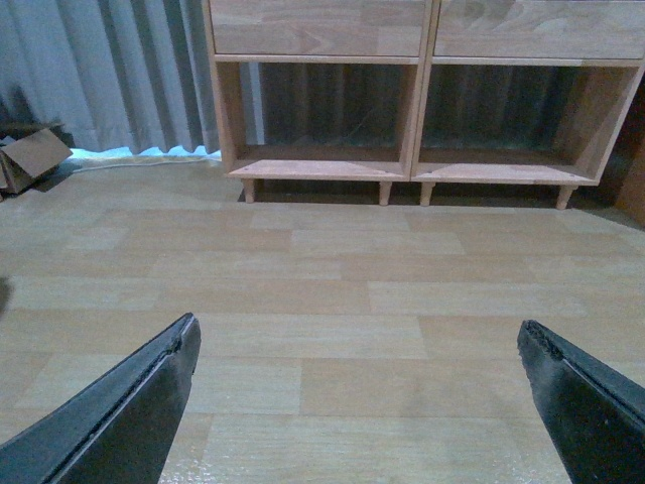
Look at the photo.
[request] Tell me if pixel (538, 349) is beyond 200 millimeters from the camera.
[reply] No.
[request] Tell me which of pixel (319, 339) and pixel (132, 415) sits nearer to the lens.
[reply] Pixel (132, 415).
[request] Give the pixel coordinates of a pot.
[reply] Not in frame.
